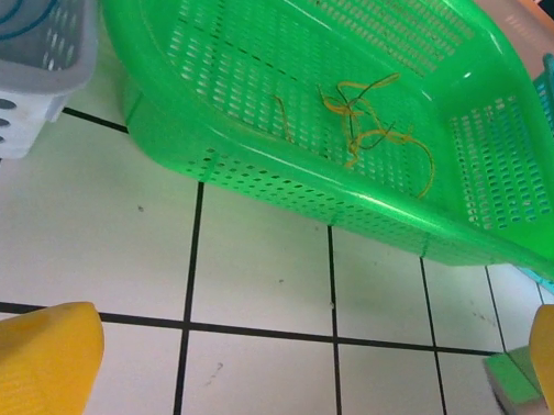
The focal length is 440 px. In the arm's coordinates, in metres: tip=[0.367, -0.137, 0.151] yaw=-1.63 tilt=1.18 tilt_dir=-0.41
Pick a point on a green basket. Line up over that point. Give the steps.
Green basket: pixel (289, 176)
Spot straight below the gripper: (105, 387)
Gap right in the image ~ 0.027 m
Gap up in the image ~ 0.073 m
Image right, in the arm's axes = (cos(yaw), sin(yaw)) = (cos(-1.63), sin(-1.63)) = (-0.059, -0.998)
Image up, in the arm's axes = (-sin(yaw), cos(yaw)) = (0.998, -0.059)
Move = gap right * image right + gap up * image up = 0.027 * (-0.059, -0.998) + 0.073 * (0.998, -0.059) = (0.071, -0.031) m
Goal = tip + move = (0.367, -0.137) + (0.071, -0.031) = (0.438, -0.168) m
Length of the move = sqrt(0.071**2 + (-0.031)**2) = 0.077 m
Lined up before the move (within 0.02 m)? 0.077 >= 0.02, so no
